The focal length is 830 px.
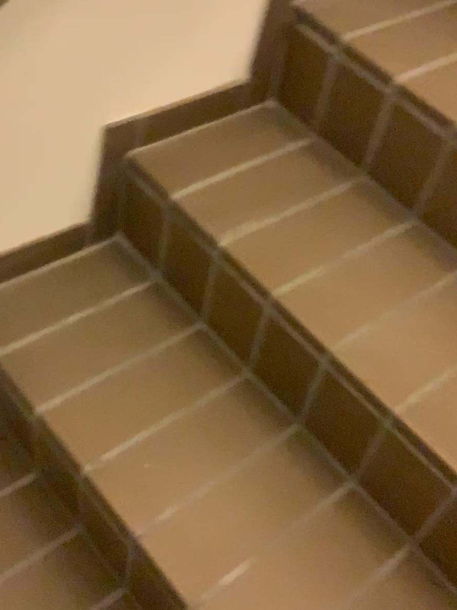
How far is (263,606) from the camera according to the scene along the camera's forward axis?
984 mm

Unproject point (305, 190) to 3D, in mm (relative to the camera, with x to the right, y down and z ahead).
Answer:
(115, -169, 1237)

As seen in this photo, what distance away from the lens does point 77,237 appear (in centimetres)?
127

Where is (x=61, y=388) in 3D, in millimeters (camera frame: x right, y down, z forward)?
(-225, 113, 1121)

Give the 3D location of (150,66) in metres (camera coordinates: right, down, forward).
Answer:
(-0.10, -0.32, 1.11)

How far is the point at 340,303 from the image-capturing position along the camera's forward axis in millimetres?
1090

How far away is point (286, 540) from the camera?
1050 mm

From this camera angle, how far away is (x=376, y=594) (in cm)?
103

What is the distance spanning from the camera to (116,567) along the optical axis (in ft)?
3.73

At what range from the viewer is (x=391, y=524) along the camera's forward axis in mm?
1086

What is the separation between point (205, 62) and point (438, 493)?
66 centimetres

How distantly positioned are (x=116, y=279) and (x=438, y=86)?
1.81ft

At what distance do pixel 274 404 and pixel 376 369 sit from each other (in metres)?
0.20

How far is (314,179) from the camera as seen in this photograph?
1258mm

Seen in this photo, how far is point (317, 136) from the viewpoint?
51.1 inches

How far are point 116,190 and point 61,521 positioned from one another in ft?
1.58

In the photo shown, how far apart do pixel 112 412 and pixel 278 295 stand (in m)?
0.27
